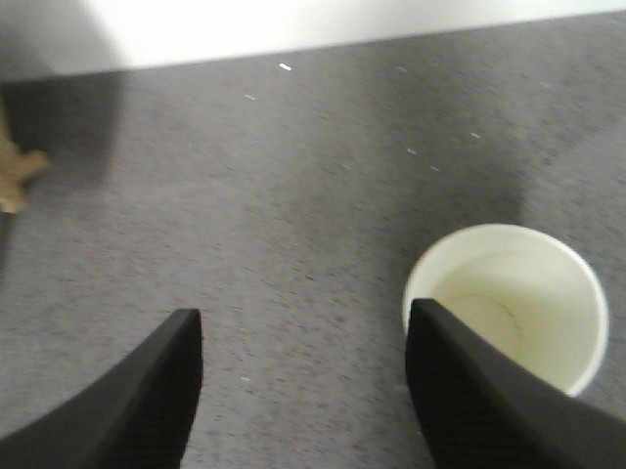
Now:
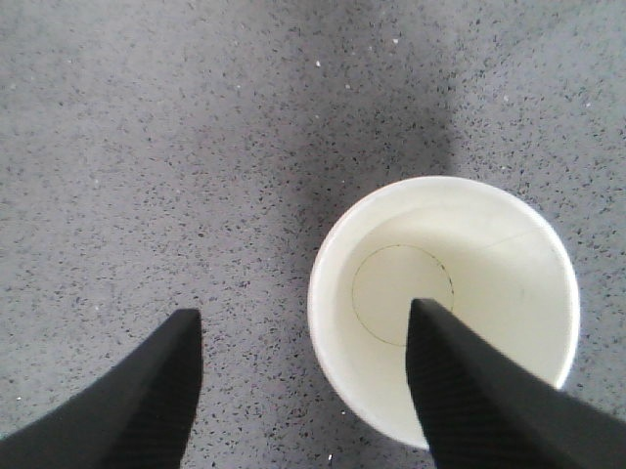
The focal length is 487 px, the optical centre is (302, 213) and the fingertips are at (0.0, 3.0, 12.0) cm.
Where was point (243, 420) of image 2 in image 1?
[334, 432]
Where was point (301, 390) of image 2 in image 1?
[386, 411]
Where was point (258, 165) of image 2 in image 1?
[358, 226]
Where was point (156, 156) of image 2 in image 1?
[279, 216]
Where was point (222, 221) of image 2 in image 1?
[327, 268]
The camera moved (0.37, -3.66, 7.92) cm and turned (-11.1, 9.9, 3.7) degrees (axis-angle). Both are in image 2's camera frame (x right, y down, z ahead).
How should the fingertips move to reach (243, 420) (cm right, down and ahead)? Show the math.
Same point in image 1: (334, 432)
Lens distortion: small
With the camera's turn undone = (334, 432) rotated by (11.1, -9.9, -3.7) degrees = (260, 327)
Shift in y = 327 - 420 = -93 px
Pixels from centre = 327 - 213 = 114 px
Depth = (focal length * move down - pixels from centre * move ahead) / shift = (487 * (-3.66) - 114 * 7.92) / (-93) = (-1782.42 - 902.88) / (-93) = -2685.3 / (-93) = 28.9 cm
Right of the camera = (x - centre x) * depth / focal length = (243 - 302) * 28.9 / 487 = -3.5 cm
Down from the camera = (y - centre y) * depth / focal length = (420 - 213) * 28.9 / 487 = 12.3 cm
From the fingertips = (right, down, depth) - fingertips = (-3.5, 12.3, 28.9) - (0.0, 3.0, 12.0) = (-3.5, 9.3, 16.9) cm
Between the fingers? no
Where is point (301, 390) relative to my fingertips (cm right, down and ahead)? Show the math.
Same point in image 1: (386, 411)
Lens distortion: small
With the camera's turn undone = (386, 411) rotated by (11.1, -9.9, -3.7) degrees = (307, 303)
Shift in y = 303 - 390 = -87 px
Pixels from centre = 303 - 213 = 90 px
Depth = (focal length * move down - pixels from centre * move ahead) / shift = (487 * (-3.66) - 90 * 7.92) / (-87) = (-1782.42 - 712.8) / (-87) = -2495.22 / (-87) = 28.7 cm
Right of the camera = (x - centre x) * depth / focal length = (301 - 302) * 28.7 / 487 = -0.1 cm
Down from the camera = (y - centre y) * depth / focal length = (390 - 213) * 28.7 / 487 = 10.4 cm
From the fingertips = (right, down, depth) - fingertips = (-0.1, 10.4, 28.7) - (0.0, 3.0, 12.0) = (-0.1, 7.4, 16.7) cm
Between the fingers? no
